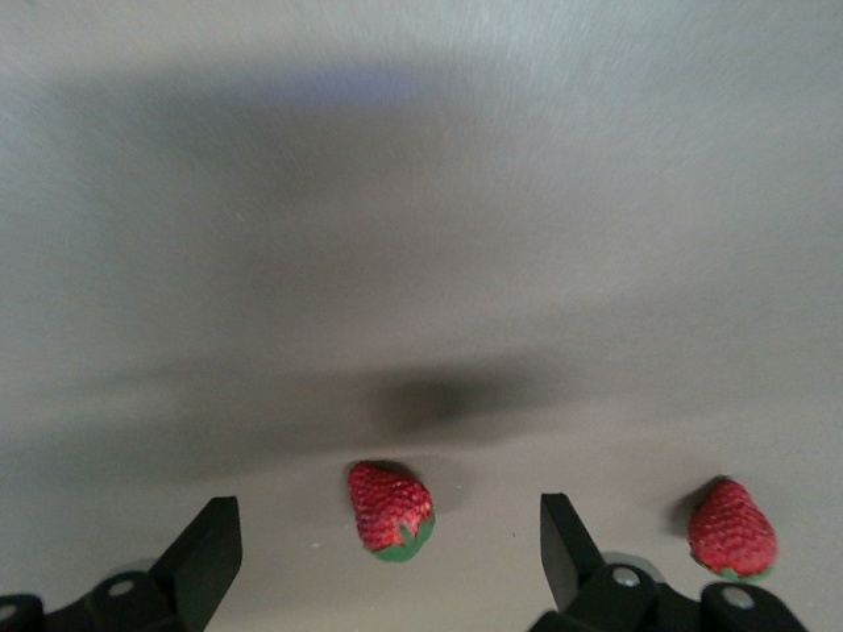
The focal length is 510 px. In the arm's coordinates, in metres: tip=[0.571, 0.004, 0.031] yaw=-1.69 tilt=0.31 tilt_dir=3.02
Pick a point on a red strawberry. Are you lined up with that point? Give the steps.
Red strawberry: pixel (393, 506)
Going straight down, the gripper lands at: (395, 432)
Error right in the image ≈ -0.001 m
Error up in the image ≈ -0.019 m
Image right, in the arm's axes = (cos(yaw), sin(yaw)) = (cos(-1.69), sin(-1.69)) = (-0.119, -0.993)
Image up, in the arm's axes = (-sin(yaw), cos(yaw)) = (0.993, -0.119)
Move = error right × image right + error up × image up = -0.001 × (-0.119, -0.993) + (-0.019) × (0.993, -0.119) = (-0.019, 0.003) m
New position = tip + move = (0.571, 0.004) + (-0.019, 0.003) = (0.552, 0.007) m
Distance to move = √((-0.019)² + 0.003²) = 0.019 m
Lined up (within 0.02 m)? 0.019 < 0.02, so yes
